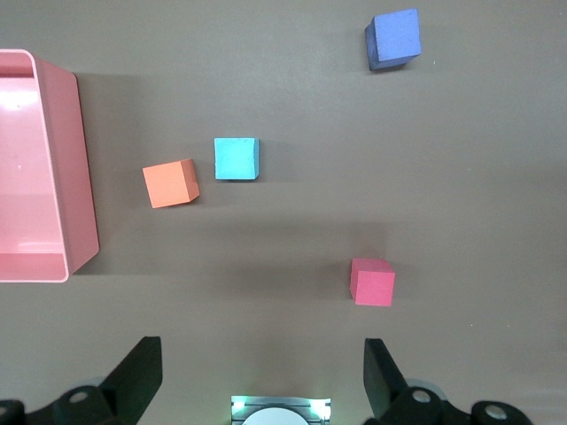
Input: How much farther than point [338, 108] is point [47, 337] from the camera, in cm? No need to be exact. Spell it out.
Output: eleven centimetres
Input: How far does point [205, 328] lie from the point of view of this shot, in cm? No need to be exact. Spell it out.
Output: sixty-four centimetres
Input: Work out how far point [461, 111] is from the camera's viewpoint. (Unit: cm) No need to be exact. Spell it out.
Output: fifty-four centimetres
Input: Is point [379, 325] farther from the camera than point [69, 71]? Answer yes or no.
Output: yes
